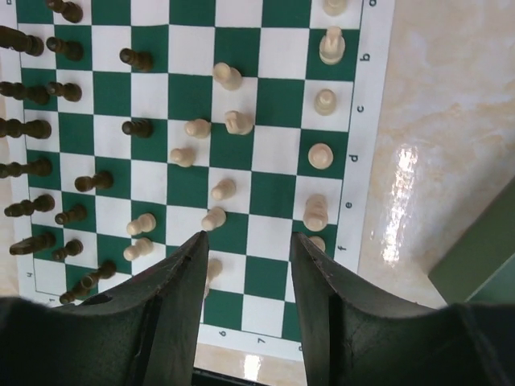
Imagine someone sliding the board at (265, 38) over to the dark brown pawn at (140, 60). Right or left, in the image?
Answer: left
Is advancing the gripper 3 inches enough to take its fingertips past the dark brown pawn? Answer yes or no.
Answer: no
